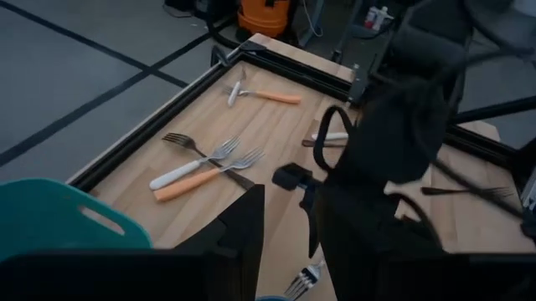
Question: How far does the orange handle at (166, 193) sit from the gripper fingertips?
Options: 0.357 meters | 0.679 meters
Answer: 0.357 meters

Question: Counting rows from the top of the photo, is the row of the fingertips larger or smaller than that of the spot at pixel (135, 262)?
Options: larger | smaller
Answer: smaller

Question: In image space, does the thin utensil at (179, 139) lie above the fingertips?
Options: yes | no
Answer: yes

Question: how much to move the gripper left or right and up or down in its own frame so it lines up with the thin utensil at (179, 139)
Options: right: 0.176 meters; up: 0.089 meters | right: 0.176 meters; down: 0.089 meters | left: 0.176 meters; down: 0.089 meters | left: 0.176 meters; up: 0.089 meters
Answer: left: 0.176 meters; down: 0.089 meters

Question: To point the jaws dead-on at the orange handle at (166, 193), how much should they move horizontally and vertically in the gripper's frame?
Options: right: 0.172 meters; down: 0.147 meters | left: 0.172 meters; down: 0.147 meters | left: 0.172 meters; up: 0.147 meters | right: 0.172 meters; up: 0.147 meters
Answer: left: 0.172 meters; down: 0.147 meters

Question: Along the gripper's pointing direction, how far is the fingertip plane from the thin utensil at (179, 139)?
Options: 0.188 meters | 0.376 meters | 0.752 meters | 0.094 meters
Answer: 0.376 meters

